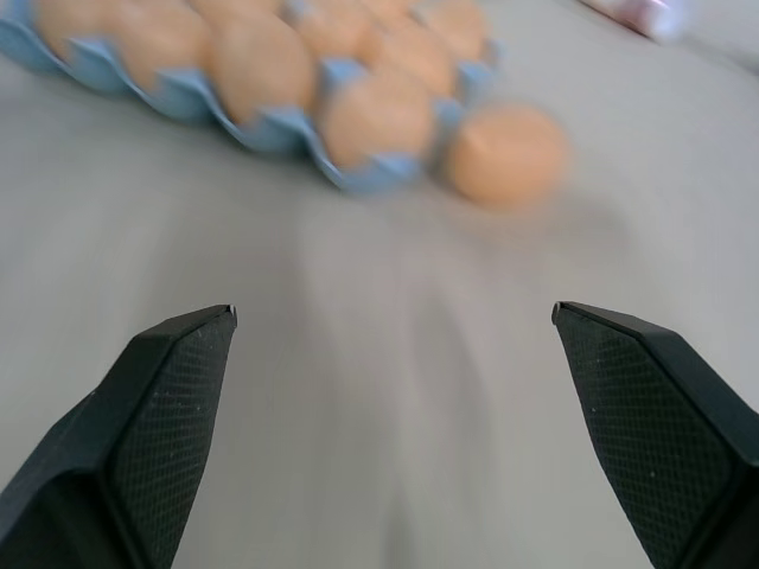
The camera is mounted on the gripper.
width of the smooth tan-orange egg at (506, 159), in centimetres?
5.3 centimeters.
